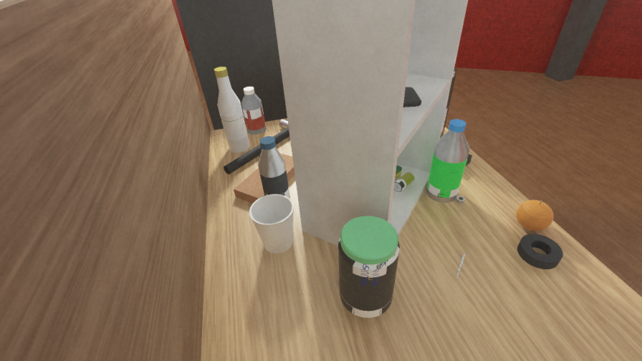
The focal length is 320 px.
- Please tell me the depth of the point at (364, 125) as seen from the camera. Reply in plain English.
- Estimated at 44.7 centimetres.
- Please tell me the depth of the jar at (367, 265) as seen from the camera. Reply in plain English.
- Estimated at 44.0 centimetres.
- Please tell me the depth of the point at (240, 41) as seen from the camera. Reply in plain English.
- Estimated at 111.5 centimetres.
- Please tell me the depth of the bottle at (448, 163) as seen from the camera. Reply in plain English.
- Estimated at 65.9 centimetres.
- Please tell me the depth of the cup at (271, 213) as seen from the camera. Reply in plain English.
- Estimated at 65.1 centimetres.
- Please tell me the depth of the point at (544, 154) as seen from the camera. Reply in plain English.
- Estimated at 186.4 centimetres.
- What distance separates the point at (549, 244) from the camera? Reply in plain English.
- The depth is 59.4 centimetres.
